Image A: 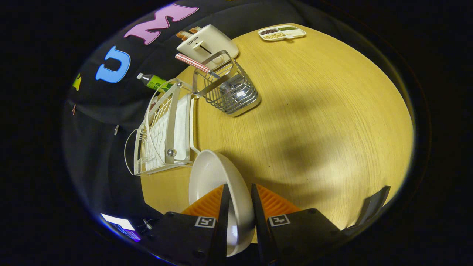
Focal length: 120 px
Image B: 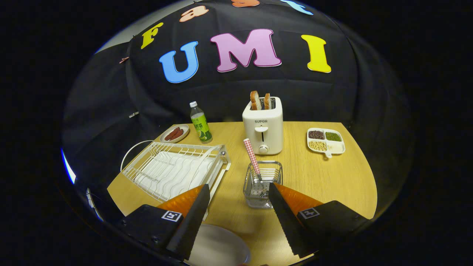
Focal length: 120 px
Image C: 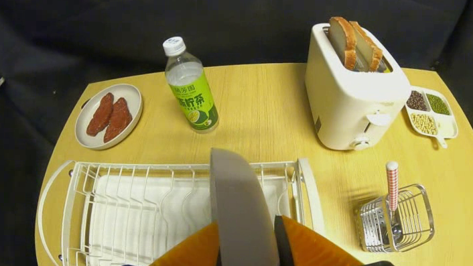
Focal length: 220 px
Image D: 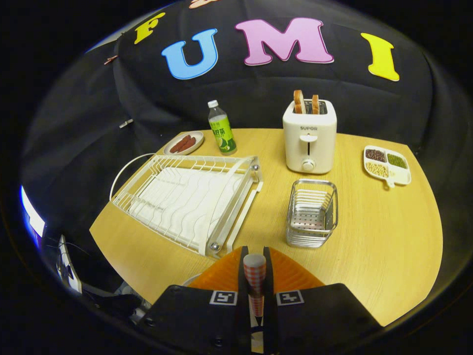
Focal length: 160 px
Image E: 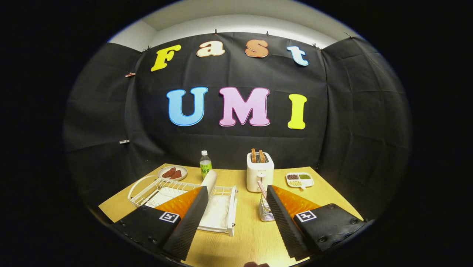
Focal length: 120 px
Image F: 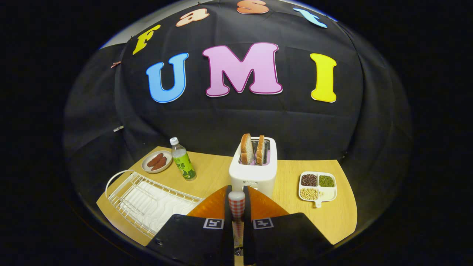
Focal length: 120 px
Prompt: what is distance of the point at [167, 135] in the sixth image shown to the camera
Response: Approximately 27.9 inches.

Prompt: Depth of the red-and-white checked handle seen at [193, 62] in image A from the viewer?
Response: Approximately 6.6 inches.

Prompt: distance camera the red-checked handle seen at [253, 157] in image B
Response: Approximately 10.0 inches.

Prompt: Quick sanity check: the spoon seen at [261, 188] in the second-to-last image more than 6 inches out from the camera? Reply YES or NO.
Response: YES.

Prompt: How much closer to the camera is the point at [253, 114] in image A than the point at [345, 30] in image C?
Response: 1.6 inches.

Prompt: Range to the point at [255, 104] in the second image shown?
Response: Approximately 15.1 inches.

